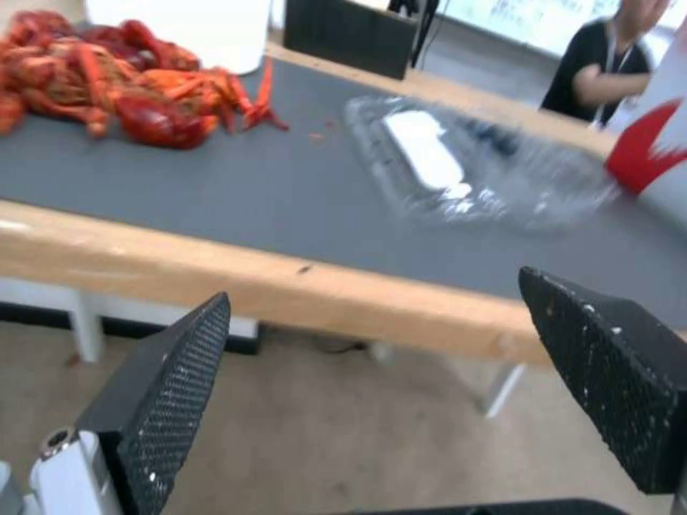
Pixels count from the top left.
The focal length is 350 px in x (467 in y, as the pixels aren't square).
**Question:** Check if the point at [308, 307] is closer to camera than the point at [48, 139]. Write 1 for yes and 0 for no.
**Answer:** 1

**Question:** If you measured from the camera, how much farther would the point at [580, 225] be than the point at [227, 217] in cm?
**Answer:** about 16.7cm

**Question:** Find the depth of the point at [295, 195]. [cm]
**Answer:** about 25.7cm

**Question:** How far is the point at [617, 218] from me, looking through this camera in cm?
**Answer:** about 43.5cm

**Question:** How far from the camera would you say the point at [619, 440] is in cm?
**Answer:** about 7.6cm

